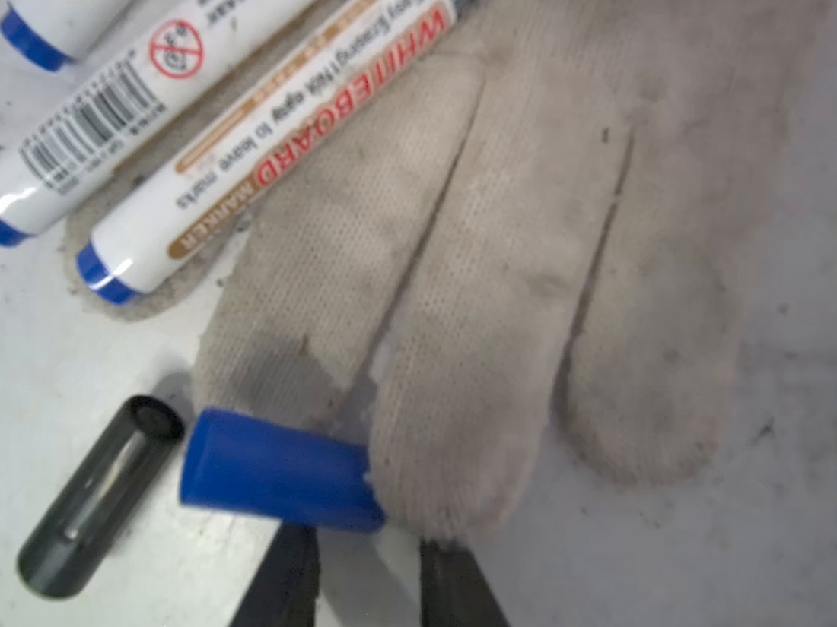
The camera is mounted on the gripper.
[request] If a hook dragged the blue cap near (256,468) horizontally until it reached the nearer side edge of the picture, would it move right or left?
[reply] left
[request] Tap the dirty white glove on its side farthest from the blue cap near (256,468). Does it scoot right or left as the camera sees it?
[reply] left
